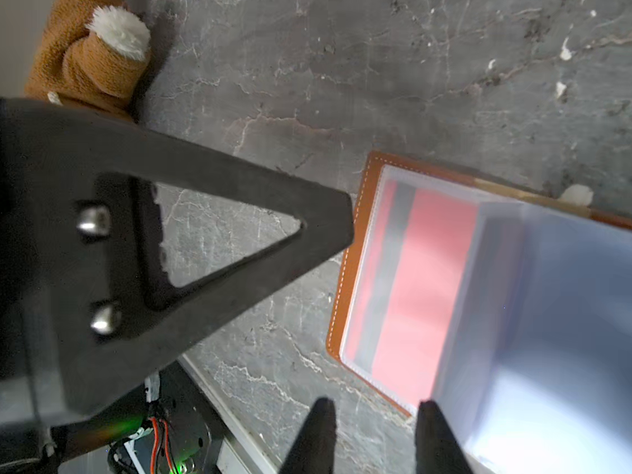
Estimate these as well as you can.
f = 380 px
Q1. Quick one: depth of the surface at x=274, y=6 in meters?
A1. 0.243 m

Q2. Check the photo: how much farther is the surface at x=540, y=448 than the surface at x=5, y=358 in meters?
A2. 0.037 m

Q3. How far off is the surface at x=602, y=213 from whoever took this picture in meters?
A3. 0.116 m

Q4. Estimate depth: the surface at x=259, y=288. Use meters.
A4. 0.107 m

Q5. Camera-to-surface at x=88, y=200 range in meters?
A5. 0.090 m

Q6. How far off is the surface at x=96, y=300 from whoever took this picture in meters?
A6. 0.095 m

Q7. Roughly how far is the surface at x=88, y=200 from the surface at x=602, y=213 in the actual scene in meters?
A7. 0.151 m

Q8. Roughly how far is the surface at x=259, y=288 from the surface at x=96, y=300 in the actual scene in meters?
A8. 0.036 m

